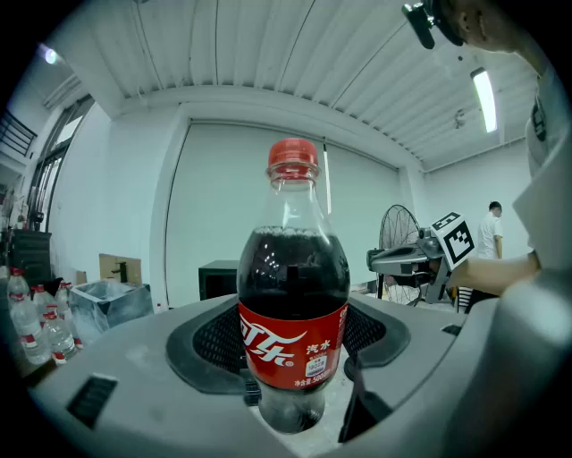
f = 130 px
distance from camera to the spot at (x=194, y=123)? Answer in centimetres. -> 114.9 centimetres
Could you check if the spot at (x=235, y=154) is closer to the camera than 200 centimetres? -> yep
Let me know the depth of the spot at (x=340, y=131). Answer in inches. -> 59.5 inches
